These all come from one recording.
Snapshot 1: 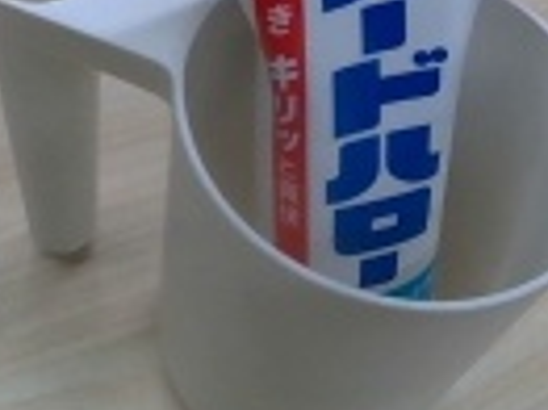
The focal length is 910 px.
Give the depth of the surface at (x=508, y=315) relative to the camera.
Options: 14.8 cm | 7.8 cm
14.8 cm
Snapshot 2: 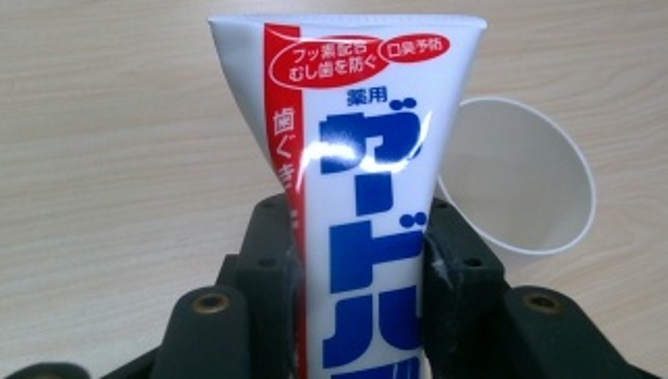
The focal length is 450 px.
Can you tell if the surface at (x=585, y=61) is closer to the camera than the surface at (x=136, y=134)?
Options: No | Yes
No
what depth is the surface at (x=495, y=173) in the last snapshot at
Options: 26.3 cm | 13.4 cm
26.3 cm
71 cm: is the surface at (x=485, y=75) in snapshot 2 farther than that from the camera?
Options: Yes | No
No
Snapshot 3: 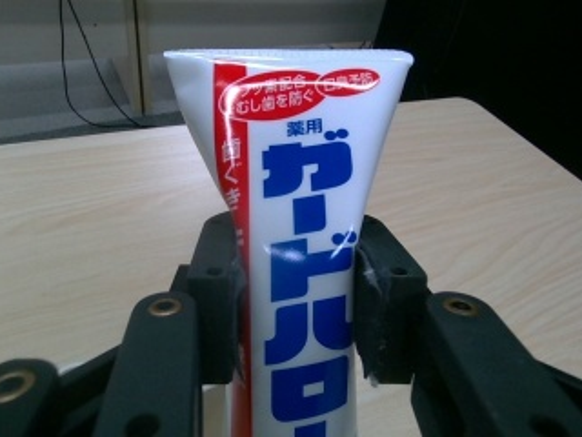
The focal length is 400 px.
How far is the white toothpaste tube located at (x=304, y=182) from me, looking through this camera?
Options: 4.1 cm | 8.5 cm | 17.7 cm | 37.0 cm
8.5 cm
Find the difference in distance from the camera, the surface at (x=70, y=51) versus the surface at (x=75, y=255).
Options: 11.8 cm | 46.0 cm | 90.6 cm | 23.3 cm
90.6 cm
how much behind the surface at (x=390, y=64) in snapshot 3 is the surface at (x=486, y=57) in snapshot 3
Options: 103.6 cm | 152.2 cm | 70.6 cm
103.6 cm
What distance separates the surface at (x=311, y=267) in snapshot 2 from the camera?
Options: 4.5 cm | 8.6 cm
8.6 cm
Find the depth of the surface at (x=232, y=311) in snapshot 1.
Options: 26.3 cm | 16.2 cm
16.2 cm
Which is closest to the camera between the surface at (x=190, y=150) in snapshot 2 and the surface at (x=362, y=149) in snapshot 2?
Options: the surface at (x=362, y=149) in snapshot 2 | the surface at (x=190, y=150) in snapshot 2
the surface at (x=362, y=149) in snapshot 2
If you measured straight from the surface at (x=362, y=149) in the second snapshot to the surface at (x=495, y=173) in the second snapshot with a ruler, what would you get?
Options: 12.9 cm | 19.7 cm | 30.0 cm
19.7 cm
